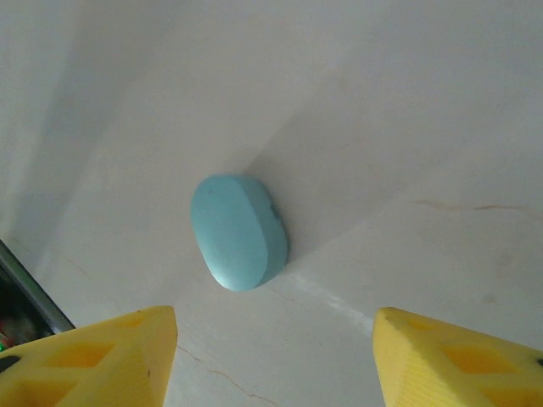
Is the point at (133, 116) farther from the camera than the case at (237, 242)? Yes
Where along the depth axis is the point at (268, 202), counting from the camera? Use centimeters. 16.7cm from the camera.
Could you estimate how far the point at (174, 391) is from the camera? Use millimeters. Somewhere near 225mm.
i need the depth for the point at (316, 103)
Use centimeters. That's 15.7cm.
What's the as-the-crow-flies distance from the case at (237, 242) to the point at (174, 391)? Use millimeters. Roughly 138mm.
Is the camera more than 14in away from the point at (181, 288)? No
